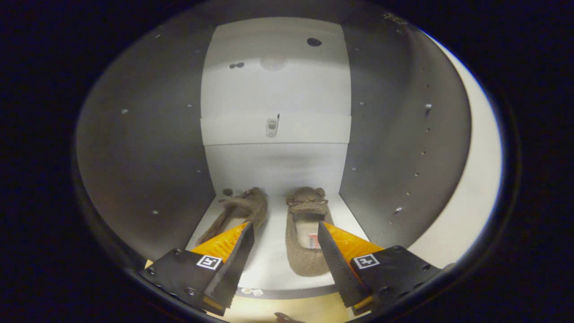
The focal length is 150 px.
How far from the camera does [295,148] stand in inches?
12.73

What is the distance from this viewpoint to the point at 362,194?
266 millimetres

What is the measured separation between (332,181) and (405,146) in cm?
23.6

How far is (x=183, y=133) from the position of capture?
0.713 feet

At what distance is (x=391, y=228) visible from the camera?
0.167 metres

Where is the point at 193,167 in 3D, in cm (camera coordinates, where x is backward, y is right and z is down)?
(-26.1, -20.3, 0.0)

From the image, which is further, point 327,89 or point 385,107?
point 327,89

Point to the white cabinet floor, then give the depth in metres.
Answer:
(269, 250), 0.209 metres

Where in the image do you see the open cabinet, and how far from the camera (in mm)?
[386,147], 193 mm

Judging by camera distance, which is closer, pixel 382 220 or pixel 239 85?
pixel 382 220

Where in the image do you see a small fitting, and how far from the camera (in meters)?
[272, 127], 0.300 meters

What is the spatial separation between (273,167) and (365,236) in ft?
0.870

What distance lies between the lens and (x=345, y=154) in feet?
1.113

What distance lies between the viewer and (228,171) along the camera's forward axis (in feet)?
1.107

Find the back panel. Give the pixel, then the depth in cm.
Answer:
(276,90), 26.9 cm

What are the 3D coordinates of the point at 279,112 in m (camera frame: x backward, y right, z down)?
(-0.289, -0.025, -0.133)

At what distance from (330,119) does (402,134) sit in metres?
0.174

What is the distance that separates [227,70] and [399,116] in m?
0.348

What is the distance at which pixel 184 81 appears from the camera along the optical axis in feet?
0.563

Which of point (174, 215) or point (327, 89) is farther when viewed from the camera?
point (327, 89)

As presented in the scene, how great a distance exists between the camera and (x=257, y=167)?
33.7cm
